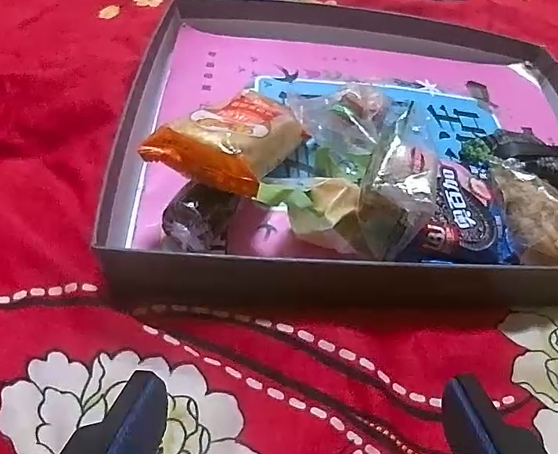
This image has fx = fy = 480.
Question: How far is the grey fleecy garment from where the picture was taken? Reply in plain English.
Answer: I can't tell, because I don't see any grey fleecy garment.

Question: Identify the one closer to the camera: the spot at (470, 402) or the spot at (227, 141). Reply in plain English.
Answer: Pretty sure it's the spot at (470, 402).

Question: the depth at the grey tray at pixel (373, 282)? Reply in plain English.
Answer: Roughly 196mm from the viewpoint.

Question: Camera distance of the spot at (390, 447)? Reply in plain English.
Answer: Its depth is about 171mm.

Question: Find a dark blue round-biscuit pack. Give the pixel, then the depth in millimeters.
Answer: (455, 219), 213mm

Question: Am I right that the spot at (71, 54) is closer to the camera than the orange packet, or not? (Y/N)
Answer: N.

